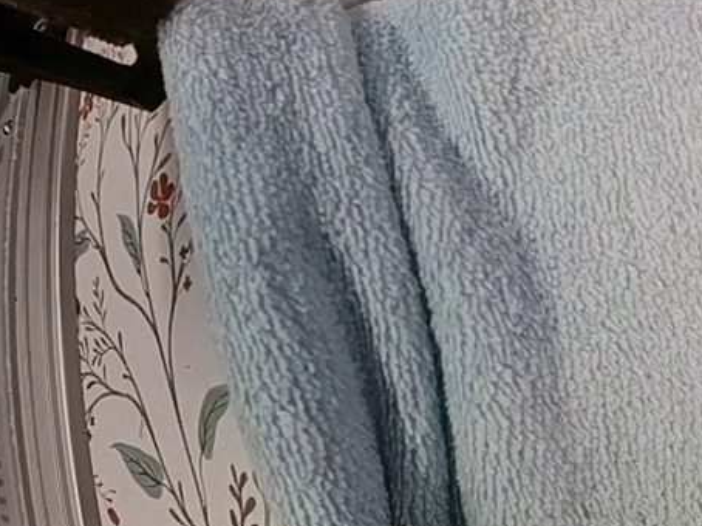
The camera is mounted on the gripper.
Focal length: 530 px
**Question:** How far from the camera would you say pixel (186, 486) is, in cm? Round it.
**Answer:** 15 centimetres

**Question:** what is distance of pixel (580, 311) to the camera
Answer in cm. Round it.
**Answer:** 8 centimetres

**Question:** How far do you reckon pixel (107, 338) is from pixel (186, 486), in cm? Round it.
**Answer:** 7 centimetres

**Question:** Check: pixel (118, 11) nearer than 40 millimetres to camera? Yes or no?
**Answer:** no

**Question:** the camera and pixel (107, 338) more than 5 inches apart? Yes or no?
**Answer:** yes

